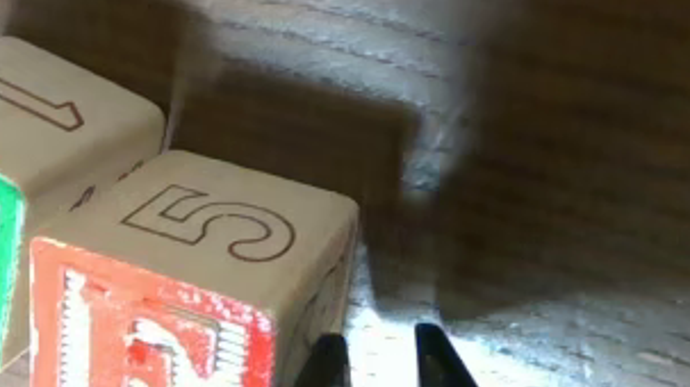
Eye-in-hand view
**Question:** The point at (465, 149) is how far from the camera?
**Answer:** roughly 0.095 metres

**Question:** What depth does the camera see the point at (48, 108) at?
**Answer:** roughly 0.093 metres

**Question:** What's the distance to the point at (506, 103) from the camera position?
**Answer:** roughly 0.091 metres

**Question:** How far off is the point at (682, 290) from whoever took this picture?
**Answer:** roughly 0.093 metres

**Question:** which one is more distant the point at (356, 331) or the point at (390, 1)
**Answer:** the point at (356, 331)

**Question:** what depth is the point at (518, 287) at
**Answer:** roughly 0.100 metres

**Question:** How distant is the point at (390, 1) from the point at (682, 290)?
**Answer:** roughly 0.052 metres

